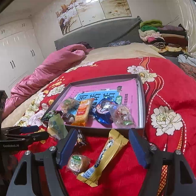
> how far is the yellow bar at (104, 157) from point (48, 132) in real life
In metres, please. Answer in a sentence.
The real-world distance between point (48, 132) and the yellow bar at (104, 157) is approximately 0.165 meters.
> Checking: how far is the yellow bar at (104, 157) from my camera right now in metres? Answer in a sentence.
Seen from the camera, the yellow bar at (104, 157) lies at a depth of 0.125 meters.
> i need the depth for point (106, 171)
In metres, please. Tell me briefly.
Point (106, 171) is at a depth of 0.123 meters.
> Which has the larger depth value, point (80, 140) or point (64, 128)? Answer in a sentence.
In terms of distance to the camera, between point (80, 140) and point (64, 128) the larger belongs to point (64, 128).
